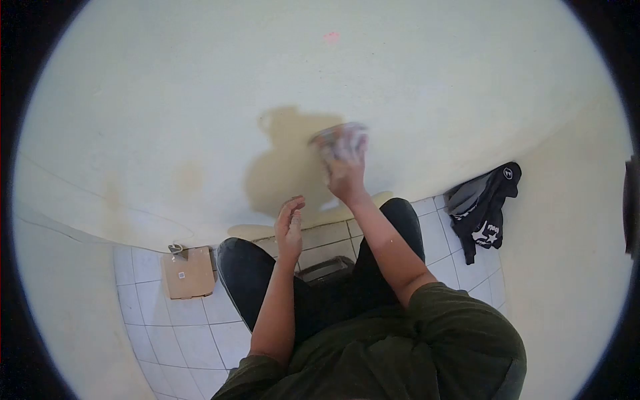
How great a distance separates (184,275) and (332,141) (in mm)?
992

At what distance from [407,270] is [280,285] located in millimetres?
267

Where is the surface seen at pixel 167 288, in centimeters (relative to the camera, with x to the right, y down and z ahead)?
(-84.6, 43.8, 78.9)

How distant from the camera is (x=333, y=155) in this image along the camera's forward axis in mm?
381

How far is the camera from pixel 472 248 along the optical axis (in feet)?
3.386

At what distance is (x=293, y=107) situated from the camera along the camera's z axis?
26.5 centimetres

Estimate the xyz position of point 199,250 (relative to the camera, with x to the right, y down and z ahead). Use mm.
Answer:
(-642, 225, 881)

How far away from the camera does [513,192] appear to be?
31.76 inches

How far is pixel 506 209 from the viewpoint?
900mm

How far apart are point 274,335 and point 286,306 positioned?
74 mm

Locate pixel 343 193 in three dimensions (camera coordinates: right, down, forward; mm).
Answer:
(38, -26, 421)

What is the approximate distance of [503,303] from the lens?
999 millimetres

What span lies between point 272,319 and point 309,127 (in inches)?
15.07

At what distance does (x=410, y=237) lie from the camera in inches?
23.00

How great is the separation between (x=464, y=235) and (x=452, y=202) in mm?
226

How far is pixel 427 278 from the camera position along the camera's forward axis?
38.0 cm

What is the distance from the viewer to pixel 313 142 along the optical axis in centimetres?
36.0
